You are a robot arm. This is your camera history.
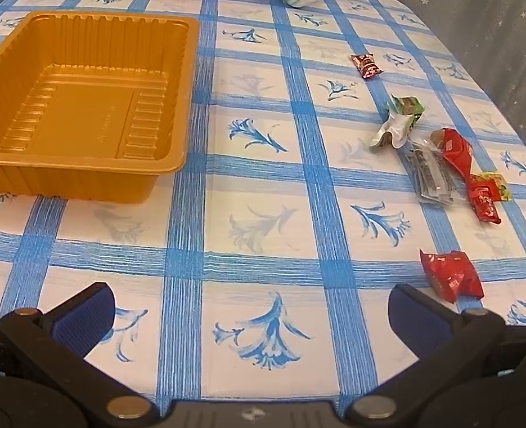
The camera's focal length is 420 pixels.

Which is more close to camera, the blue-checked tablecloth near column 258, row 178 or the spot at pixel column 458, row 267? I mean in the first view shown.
Comparing the blue-checked tablecloth near column 258, row 178 and the spot at pixel column 458, row 267, the smaller distance from the camera belongs to the spot at pixel column 458, row 267.
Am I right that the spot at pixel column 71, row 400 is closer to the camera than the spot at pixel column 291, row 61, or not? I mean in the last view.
Yes
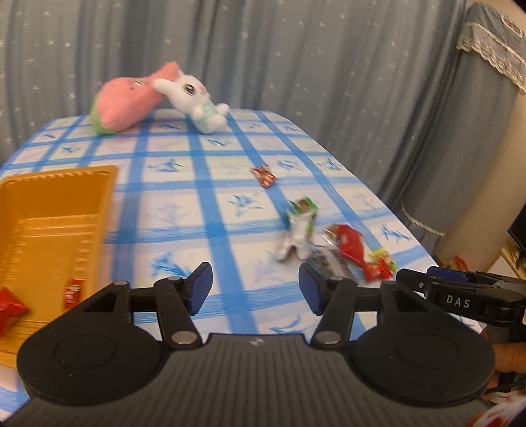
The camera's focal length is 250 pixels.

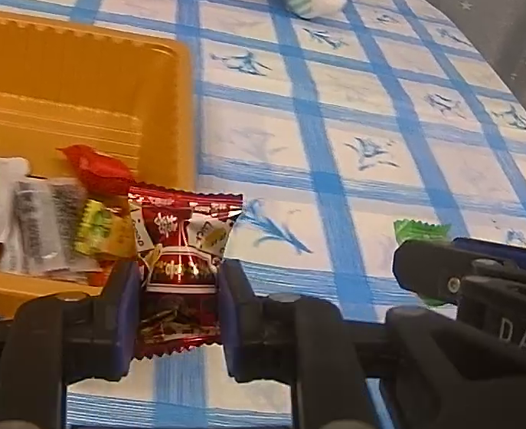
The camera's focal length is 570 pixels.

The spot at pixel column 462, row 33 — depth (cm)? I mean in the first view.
The z-distance from the camera to the spot at pixel column 462, row 33 is 102.8 cm.
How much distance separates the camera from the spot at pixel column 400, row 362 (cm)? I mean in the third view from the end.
The image puts the spot at pixel column 400, row 362 at a depth of 28.2 cm.
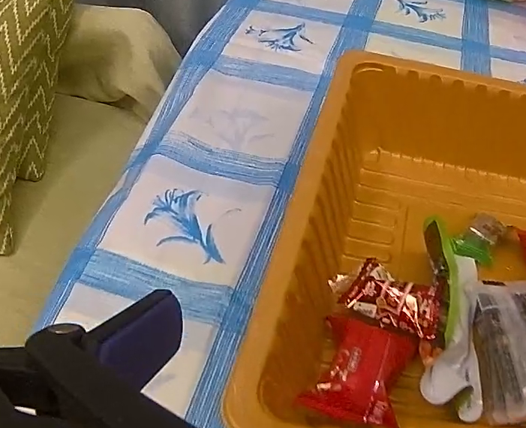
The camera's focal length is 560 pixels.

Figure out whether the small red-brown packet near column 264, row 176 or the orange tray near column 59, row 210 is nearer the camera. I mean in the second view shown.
The orange tray near column 59, row 210 and the small red-brown packet near column 264, row 176 differ in depth, and the closer of them is the orange tray.
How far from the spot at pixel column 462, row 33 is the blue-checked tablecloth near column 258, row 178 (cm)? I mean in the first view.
The Euclidean distance from the blue-checked tablecloth near column 258, row 178 to the spot at pixel column 462, row 33 measures 98.9 cm.
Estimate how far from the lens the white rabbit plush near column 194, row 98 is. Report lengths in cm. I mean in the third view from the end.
The depth of the white rabbit plush near column 194, row 98 is 49.7 cm.
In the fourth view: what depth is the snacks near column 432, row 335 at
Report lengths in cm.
The camera's distance to the snacks near column 432, row 335 comes out to 27.2 cm.
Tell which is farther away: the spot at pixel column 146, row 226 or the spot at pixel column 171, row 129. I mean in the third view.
Out of the spot at pixel column 146, row 226 and the spot at pixel column 171, row 129, the one further from the camera is the spot at pixel column 171, row 129.
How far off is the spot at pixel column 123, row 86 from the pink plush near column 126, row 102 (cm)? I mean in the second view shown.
The straight-line distance between the pink plush near column 126, row 102 and the spot at pixel column 123, row 86 is 5.4 cm.
